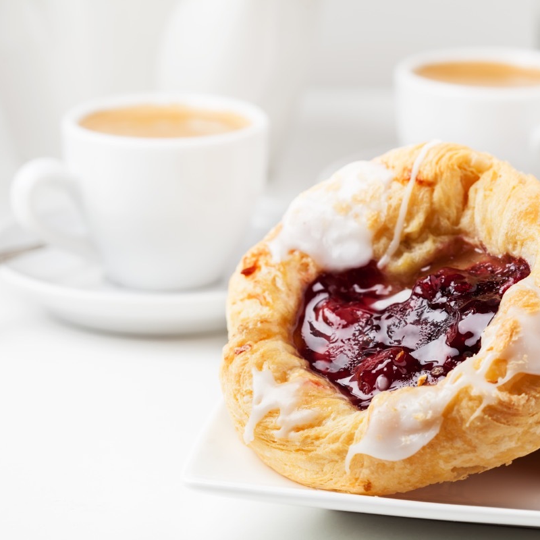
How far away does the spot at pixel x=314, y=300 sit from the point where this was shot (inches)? 16.1
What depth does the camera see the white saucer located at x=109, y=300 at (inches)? 19.2
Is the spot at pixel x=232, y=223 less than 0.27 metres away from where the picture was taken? no
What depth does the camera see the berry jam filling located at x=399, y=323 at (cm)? 38.9
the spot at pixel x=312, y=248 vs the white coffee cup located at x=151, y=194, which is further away white coffee cup located at x=151, y=194
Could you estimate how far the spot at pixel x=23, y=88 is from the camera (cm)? 62.3
